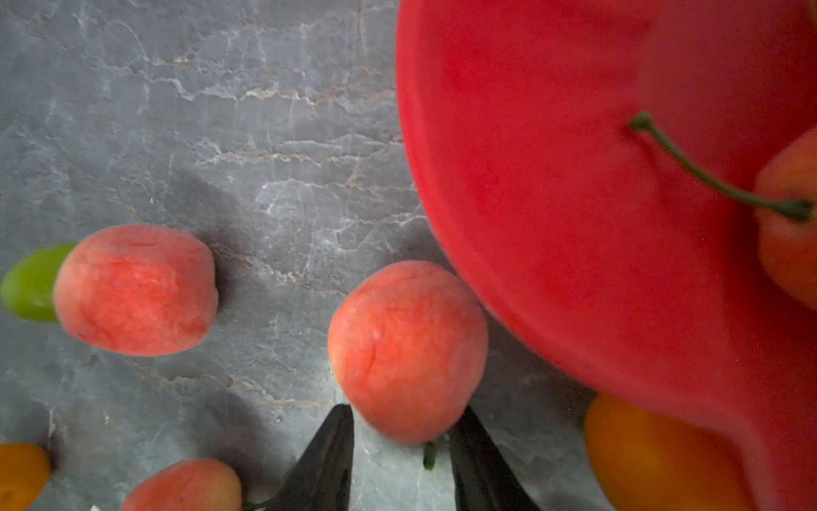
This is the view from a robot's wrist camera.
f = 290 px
Fingertips to the bench peach: how far?
(A) 1.1 centimetres
(B) 4.8 centimetres
(C) 2.3 centimetres
Answer: B
